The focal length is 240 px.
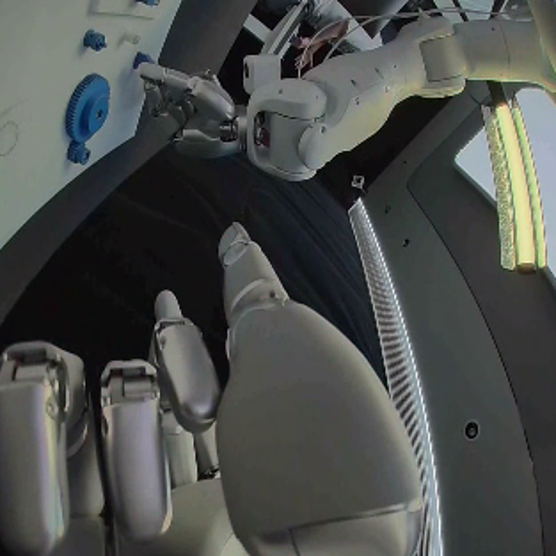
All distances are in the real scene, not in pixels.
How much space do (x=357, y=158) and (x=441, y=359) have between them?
202.6cm

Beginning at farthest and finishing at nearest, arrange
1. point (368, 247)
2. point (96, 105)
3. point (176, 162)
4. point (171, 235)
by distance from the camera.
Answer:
1. point (368, 247)
2. point (176, 162)
3. point (171, 235)
4. point (96, 105)

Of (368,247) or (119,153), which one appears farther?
(368,247)

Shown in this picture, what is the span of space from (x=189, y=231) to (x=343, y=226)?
1.902 m

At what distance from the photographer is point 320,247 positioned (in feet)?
5.717

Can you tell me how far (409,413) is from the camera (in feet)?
4.231

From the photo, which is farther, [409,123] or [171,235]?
[409,123]

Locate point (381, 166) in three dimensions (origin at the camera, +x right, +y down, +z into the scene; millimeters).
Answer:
(1222, -1077, 2686)

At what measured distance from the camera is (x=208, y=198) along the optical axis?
3.536 ft

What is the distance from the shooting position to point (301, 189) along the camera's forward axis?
2.075 metres

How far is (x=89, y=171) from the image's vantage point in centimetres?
26.4

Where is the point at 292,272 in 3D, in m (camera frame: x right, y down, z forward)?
(0.075, -0.023, 1.284)

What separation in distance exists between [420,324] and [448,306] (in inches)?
8.77

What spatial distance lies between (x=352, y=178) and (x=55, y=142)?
9.800ft

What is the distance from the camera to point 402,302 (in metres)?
1.746

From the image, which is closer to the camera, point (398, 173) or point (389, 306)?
point (389, 306)

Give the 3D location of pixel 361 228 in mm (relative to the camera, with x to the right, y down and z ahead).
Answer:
(913, -450, 2593)

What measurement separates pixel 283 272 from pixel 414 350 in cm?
102.0

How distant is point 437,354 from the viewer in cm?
133.1

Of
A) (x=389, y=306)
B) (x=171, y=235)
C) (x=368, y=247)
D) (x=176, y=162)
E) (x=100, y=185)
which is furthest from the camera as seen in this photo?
(x=368, y=247)

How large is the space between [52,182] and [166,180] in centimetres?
82.2

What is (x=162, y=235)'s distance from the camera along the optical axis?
2.554ft

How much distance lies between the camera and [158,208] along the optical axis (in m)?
0.823
